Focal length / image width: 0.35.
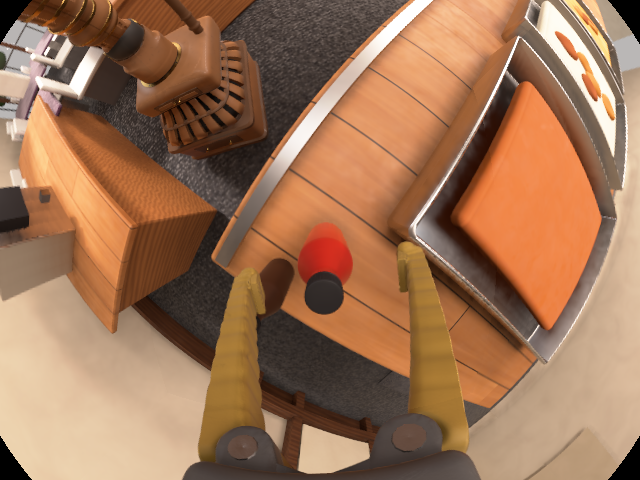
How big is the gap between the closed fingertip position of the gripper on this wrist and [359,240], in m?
0.223

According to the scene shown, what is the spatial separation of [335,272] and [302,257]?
54 millimetres

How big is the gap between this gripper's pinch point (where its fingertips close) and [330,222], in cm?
21.6

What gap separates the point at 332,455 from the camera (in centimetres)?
111.6

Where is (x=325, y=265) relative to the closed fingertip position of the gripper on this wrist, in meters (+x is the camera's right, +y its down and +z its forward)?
(-0.004, -0.009, -0.003)

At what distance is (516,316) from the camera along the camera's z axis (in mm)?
460

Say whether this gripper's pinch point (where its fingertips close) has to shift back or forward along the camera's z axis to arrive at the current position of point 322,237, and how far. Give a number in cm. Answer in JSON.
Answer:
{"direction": "forward", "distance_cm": 4.4}

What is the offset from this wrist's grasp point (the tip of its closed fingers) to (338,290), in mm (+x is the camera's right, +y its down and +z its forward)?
(6, 7, -46)

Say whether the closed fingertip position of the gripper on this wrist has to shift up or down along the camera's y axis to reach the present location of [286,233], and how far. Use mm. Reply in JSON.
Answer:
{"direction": "up", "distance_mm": 48}

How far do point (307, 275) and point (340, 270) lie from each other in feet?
0.117

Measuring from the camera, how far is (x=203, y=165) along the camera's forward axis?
4.233 feet

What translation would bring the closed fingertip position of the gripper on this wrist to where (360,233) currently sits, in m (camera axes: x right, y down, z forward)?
(0.070, -0.047, 0.207)

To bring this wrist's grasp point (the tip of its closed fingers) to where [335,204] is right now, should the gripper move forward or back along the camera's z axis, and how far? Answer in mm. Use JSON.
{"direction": "forward", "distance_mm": 198}

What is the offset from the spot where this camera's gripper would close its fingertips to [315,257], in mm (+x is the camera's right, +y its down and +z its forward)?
(-14, -16, 12)

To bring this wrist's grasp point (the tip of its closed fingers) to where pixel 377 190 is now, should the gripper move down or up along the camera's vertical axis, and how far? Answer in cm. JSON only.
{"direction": "up", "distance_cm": 13.0}

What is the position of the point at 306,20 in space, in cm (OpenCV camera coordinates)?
(-9.6, -155.6, 106.2)

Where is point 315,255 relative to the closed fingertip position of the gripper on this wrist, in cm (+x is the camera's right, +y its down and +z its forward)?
(-1.4, -1.8, 1.5)

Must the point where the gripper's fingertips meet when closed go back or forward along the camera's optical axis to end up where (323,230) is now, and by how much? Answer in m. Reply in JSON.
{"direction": "forward", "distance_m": 0.099}

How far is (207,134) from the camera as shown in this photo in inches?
35.68

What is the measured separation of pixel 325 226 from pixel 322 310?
0.201 metres
